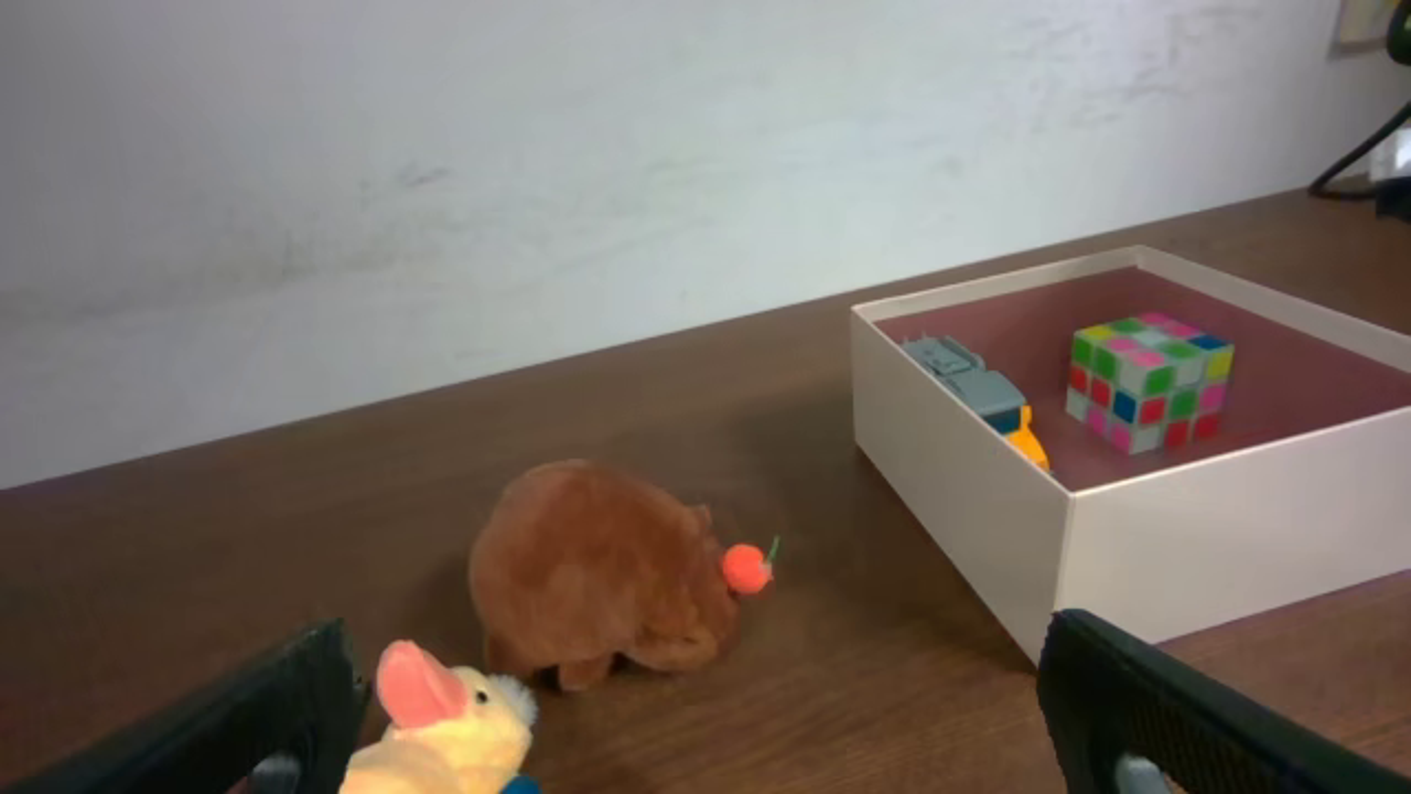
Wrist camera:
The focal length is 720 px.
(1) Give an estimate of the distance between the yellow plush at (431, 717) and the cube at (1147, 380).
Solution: around 373 mm
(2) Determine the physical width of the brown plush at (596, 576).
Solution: around 118 mm
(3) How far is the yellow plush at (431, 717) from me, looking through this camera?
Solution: around 245 mm
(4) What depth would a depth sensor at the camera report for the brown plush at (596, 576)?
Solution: around 283 mm
